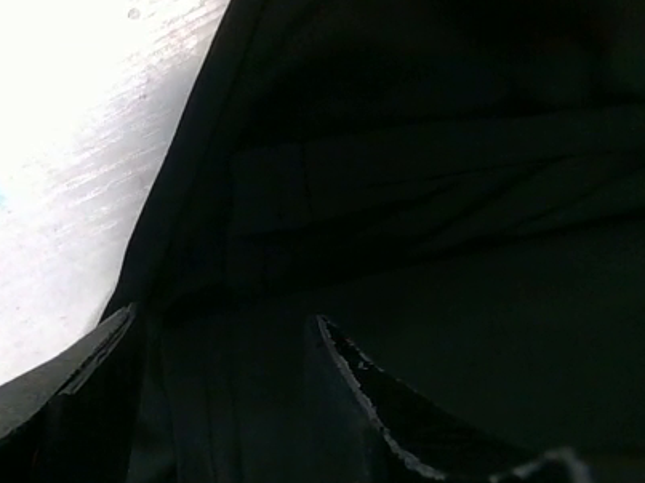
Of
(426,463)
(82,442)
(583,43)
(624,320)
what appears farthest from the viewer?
(624,320)

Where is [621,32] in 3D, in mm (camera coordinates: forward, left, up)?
(143, -64, 45)

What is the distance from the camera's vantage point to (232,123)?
0.477ft

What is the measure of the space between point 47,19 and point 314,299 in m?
0.09

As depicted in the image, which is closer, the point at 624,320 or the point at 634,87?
the point at 634,87

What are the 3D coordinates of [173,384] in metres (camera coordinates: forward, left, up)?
(0.163, 0.040, -0.038)

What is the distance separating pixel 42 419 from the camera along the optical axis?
78 millimetres

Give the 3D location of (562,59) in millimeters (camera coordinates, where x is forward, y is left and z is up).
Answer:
(145, -52, 40)

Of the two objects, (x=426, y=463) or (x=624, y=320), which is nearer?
(x=426, y=463)

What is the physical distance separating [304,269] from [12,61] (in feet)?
0.28

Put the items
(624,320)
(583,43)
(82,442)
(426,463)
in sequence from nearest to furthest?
(426,463) < (82,442) < (583,43) < (624,320)

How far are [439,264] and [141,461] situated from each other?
99mm

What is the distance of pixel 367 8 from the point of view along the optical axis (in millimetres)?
138

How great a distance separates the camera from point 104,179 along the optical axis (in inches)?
6.00

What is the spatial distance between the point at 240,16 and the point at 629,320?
0.12 meters

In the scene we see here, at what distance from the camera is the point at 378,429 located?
8.1cm

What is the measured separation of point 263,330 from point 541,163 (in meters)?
0.08

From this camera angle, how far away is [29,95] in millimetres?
143

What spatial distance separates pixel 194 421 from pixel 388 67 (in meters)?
0.10

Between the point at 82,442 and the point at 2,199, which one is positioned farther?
the point at 2,199

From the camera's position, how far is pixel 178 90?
0.15m

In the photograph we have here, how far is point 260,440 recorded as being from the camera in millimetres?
178

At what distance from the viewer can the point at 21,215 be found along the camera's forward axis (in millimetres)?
154
